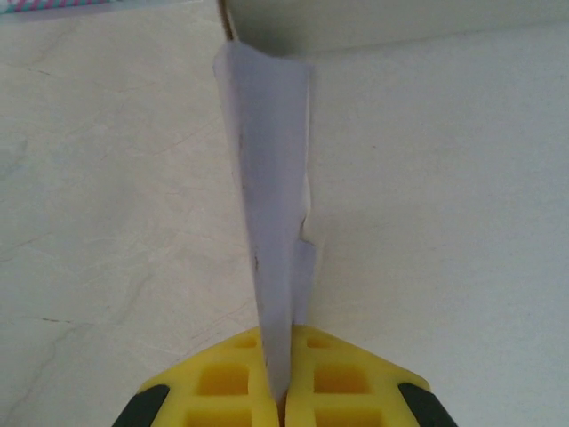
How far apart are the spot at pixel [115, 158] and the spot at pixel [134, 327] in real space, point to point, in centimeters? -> 13.4
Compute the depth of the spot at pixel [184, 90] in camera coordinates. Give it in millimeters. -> 323
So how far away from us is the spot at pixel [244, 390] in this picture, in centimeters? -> 7.2
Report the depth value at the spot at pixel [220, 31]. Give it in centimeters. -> 36.1
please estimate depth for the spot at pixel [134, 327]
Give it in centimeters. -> 24.2
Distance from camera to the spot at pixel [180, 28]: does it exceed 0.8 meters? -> no
